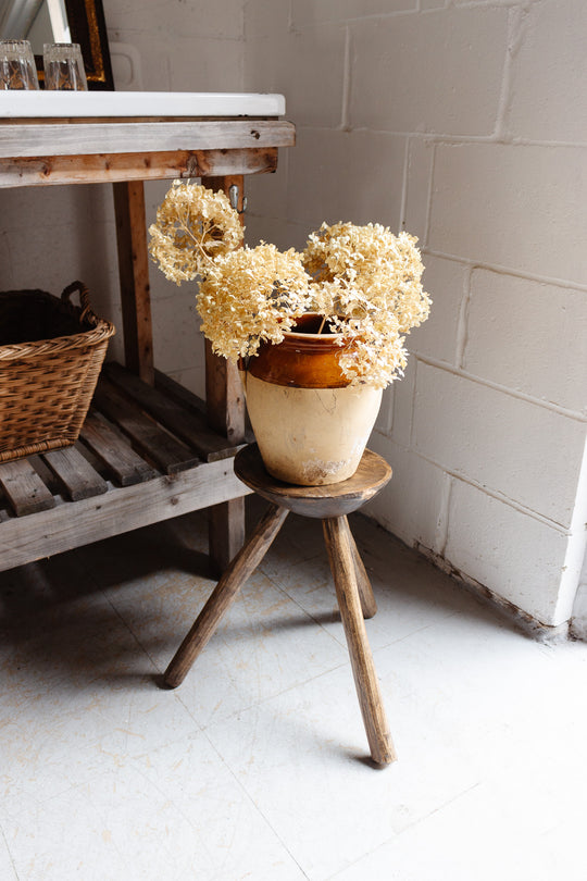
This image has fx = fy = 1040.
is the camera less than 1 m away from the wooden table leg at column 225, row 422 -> no
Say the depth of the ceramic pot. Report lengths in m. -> 1.41
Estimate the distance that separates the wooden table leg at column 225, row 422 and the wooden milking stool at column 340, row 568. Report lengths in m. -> 0.42
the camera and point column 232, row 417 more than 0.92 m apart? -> yes
